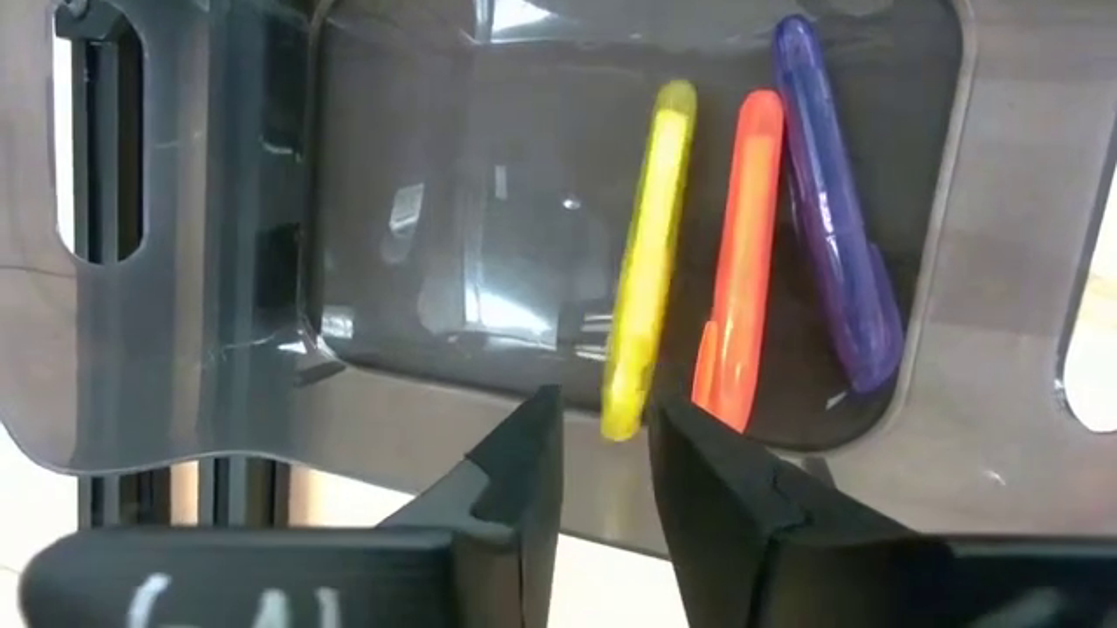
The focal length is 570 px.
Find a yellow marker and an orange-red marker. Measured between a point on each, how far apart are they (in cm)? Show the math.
Yellow marker: pixel (653, 232), depth ≈ 14.0 cm
Orange-red marker: pixel (726, 367), depth ≈ 14.2 cm
Offset in the image plane ≈ 3.8 cm
Depth offset = 14.2 − 14.0 = 0.2 cm
Total distance = √(offset in the image plane² + depth offset²) = √(3.8² + 0.2²) = 3.8 cm
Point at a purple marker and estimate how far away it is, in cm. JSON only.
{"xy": [850, 278], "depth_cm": 13.7}
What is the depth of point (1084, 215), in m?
0.132
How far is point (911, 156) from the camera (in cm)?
13.9
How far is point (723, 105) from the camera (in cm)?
14.8
